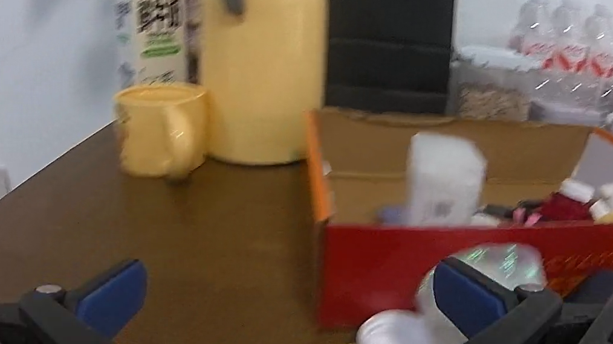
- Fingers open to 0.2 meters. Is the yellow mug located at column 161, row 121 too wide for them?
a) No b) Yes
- a) No
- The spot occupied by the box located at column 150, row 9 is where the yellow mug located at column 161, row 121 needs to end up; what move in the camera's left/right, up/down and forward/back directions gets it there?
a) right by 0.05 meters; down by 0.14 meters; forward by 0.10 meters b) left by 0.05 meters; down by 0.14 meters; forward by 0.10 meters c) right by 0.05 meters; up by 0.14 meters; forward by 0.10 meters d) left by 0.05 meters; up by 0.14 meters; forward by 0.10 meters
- d) left by 0.05 meters; up by 0.14 meters; forward by 0.10 meters
